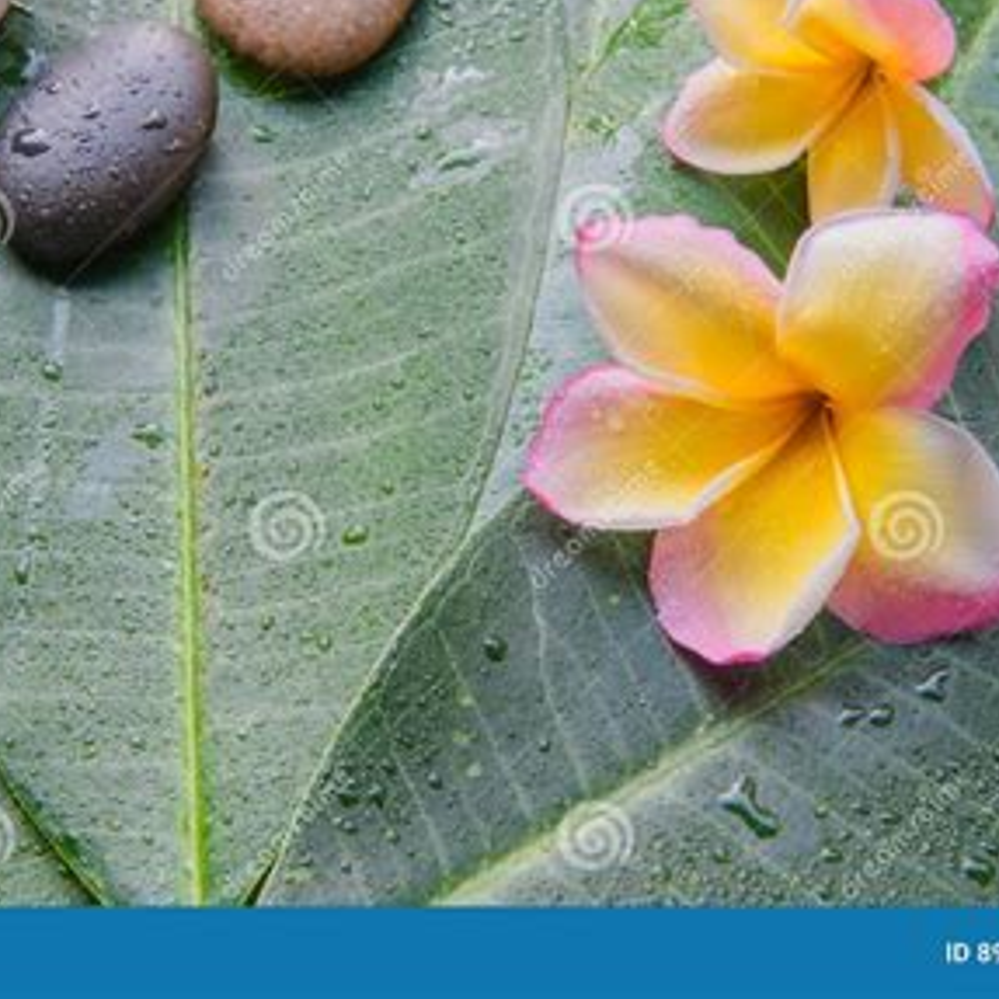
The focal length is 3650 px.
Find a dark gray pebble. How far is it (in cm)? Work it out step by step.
Pixel: (102, 144)
Edge pixels: (19, 252), (189, 36)
Apparent size = sqrt((189 - 19)^2 + (252 - 36)^2) = 275 px
Real size: about 4.4 cm
Distance = focal length * real size / apparent size = 3650 * 4.4 / 275 = 58.4 cm
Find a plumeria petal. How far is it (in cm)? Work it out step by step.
Pixel: (645, 450)
Edge pixels: (530, 461), (788, 436)
Apparent size = sqrt((788 - 530)^2 + (461 - 436)^2) = 259 px
Real size: about 3.9 cm
Distance = focal length * real size / apparent size = 3650 * 3.9 / 259 = 55.0 cm
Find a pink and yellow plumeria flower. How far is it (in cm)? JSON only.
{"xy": [788, 429], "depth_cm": 55.8}
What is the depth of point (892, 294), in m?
0.539
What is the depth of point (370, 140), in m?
0.587
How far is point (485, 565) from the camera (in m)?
0.555
